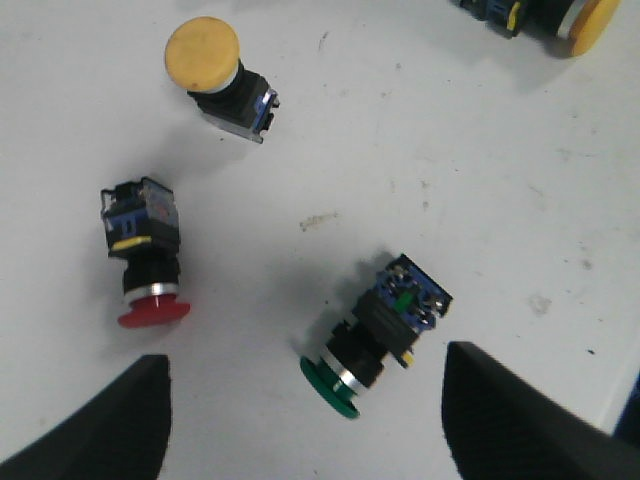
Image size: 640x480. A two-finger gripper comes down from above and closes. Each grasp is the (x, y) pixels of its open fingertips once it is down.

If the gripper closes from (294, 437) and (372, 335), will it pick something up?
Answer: No

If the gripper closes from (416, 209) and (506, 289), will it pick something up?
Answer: No

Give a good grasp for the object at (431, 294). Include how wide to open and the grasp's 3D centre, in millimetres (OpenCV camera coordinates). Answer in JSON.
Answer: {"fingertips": [[339, 295], [429, 378]], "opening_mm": 61, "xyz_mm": [33, 62, 257]}

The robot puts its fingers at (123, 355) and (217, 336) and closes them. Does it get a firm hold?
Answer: No

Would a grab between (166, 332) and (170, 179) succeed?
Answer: Yes

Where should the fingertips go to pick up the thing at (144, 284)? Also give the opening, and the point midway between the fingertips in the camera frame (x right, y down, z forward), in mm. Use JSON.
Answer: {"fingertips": [[119, 266], [196, 243]], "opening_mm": 50, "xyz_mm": [-96, 22, 290]}

